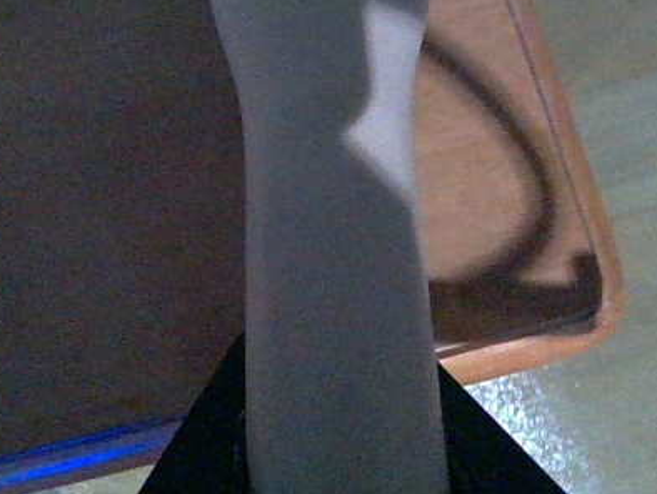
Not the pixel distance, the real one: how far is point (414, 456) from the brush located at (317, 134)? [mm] 39 mm.
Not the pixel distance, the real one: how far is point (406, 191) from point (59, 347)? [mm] 90 mm.
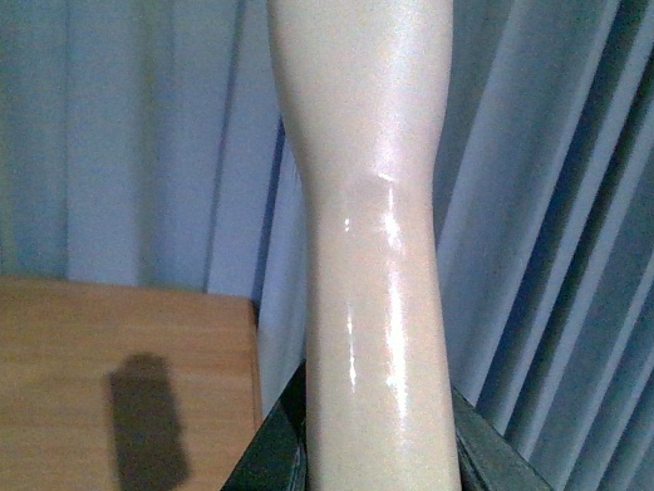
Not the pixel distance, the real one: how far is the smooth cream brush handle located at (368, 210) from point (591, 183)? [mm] 716 mm.
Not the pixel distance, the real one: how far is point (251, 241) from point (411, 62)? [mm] 629 mm.
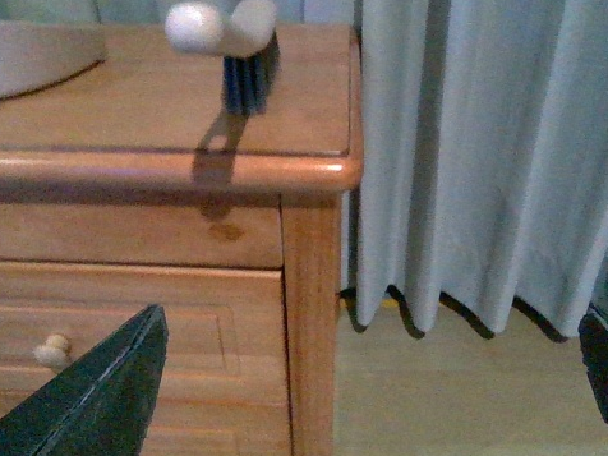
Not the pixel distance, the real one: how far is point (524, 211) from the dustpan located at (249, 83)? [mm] 510 mm.
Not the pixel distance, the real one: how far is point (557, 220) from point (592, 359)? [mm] 759 mm.
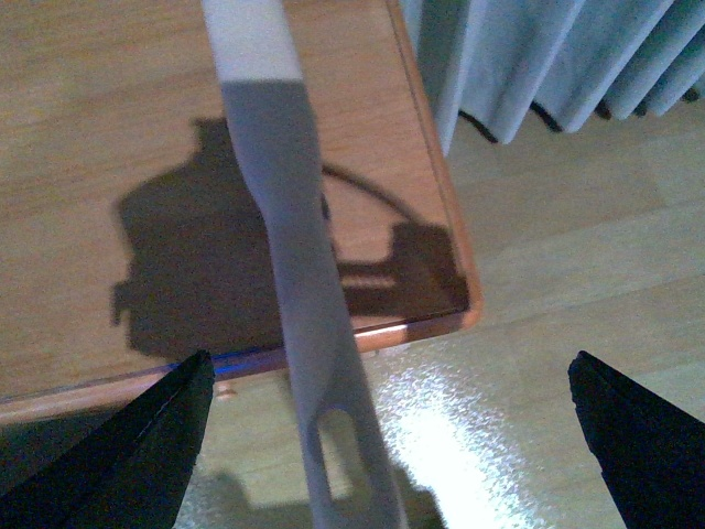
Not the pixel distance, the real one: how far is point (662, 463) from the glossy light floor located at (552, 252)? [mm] 623 mm.
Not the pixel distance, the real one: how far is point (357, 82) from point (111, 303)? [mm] 155 mm.
